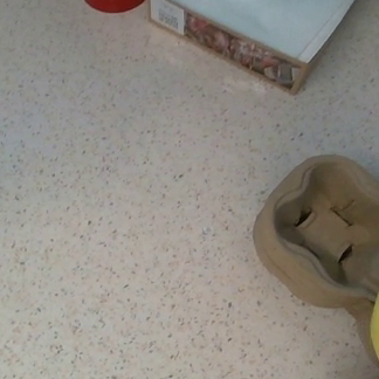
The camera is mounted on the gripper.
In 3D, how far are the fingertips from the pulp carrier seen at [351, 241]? 34.3 cm
